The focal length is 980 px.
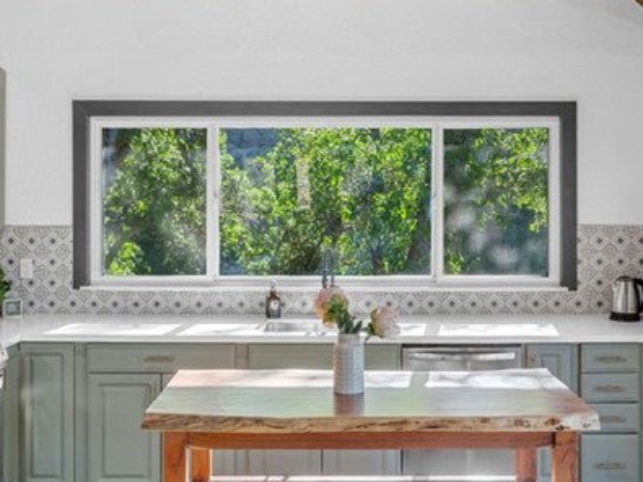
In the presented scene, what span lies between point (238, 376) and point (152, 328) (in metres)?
1.34

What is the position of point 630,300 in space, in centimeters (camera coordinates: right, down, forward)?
(161, 31, 501)

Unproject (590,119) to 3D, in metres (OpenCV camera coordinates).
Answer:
(1.46, -0.66, 5.30)

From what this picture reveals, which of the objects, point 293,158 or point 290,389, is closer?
point 290,389

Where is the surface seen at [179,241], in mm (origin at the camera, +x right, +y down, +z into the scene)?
(-784, 9, 5487)

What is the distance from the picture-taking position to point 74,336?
4670mm

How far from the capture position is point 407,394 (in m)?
3.35

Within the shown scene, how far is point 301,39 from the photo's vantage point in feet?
17.5

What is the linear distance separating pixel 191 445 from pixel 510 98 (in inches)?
118

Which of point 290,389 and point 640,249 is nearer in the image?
point 290,389

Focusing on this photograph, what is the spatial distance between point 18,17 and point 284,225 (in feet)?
5.89

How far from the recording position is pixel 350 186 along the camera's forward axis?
5461 millimetres

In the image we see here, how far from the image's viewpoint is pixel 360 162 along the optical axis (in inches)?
215

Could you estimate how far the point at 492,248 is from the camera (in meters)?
5.44

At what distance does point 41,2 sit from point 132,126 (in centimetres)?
79

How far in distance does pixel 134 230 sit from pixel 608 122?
2.67 m

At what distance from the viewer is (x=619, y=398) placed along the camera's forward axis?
4643 millimetres

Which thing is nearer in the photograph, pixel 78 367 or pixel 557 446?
pixel 557 446

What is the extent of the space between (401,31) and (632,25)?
1.25 metres

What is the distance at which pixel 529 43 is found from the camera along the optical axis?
5301 mm

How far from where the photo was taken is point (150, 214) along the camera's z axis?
18.0 feet
